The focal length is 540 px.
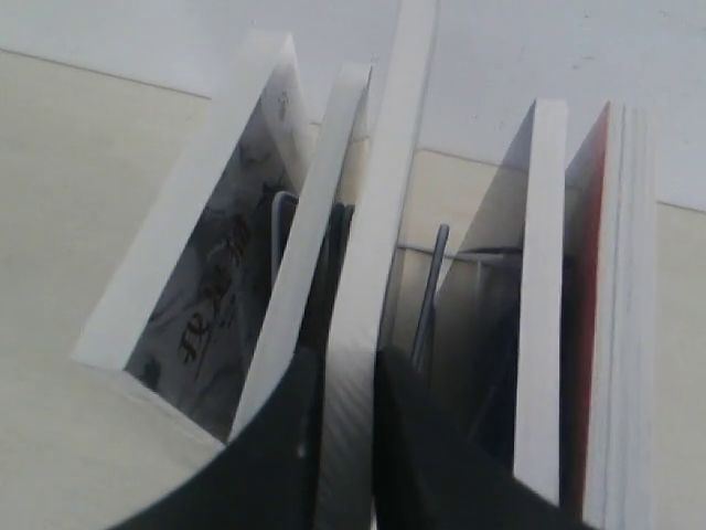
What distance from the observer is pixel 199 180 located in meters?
0.186

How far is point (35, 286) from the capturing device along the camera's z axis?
1.319 feet

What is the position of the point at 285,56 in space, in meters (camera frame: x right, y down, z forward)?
(-0.027, -0.076, 0.224)

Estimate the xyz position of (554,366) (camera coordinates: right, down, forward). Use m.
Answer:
(0.054, 0.033, 0.145)

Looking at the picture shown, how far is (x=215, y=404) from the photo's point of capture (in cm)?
21.7

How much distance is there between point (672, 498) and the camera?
1.041 feet

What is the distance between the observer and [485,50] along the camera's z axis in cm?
35.1

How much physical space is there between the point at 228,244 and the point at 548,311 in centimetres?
11.3

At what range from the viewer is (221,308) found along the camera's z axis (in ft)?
0.670

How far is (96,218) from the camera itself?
431mm

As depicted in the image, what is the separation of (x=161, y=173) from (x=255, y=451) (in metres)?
0.410

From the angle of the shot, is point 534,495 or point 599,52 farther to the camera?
point 599,52

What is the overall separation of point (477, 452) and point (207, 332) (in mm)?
137

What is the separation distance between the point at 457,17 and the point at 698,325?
10.23 inches

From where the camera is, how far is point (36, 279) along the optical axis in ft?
1.328

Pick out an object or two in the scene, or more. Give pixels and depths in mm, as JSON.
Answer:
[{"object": "blue book", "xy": [539, 288], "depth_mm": 158}]

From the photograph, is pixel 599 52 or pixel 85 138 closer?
pixel 599 52

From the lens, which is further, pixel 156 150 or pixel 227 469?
pixel 156 150
